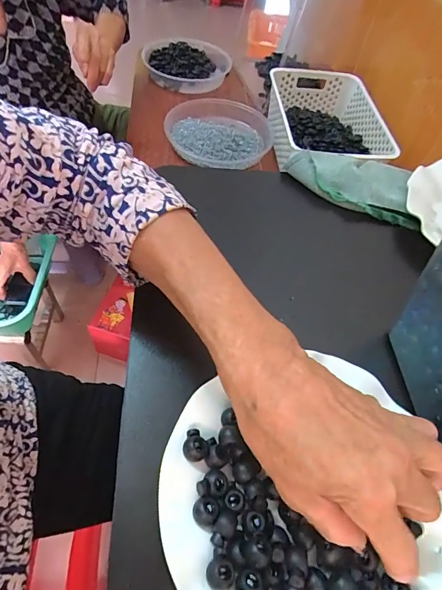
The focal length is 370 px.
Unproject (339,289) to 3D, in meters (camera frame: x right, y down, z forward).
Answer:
(0.163, -0.007, 0.516)

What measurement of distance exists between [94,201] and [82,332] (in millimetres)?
1042

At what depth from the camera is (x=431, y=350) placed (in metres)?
0.272

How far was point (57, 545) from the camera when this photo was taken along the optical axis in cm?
85.2

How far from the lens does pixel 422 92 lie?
2.640 ft

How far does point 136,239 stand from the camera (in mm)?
250

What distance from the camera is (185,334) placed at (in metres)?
0.333

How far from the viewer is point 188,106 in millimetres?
909

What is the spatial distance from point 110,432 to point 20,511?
0.523 ft

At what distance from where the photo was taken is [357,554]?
0.707 feet

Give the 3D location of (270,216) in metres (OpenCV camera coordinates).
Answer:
(0.065, -0.103, 0.490)

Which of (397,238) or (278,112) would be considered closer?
(397,238)

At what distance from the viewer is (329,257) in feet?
1.624

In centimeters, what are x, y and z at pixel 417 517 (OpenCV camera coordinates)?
(10.2, 11.5, 19.4)

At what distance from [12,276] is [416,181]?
0.875 meters

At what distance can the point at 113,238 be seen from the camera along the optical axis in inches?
10.21

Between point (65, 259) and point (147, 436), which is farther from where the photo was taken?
point (65, 259)

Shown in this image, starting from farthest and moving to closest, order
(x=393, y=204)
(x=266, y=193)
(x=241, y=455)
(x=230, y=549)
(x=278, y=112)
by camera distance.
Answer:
(x=278, y=112)
(x=266, y=193)
(x=393, y=204)
(x=241, y=455)
(x=230, y=549)

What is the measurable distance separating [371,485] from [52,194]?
25.2 cm

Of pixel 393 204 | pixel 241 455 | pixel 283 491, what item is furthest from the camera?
pixel 393 204

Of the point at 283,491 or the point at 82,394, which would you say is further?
the point at 82,394

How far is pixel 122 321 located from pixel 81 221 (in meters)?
0.805

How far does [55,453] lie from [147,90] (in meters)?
0.970
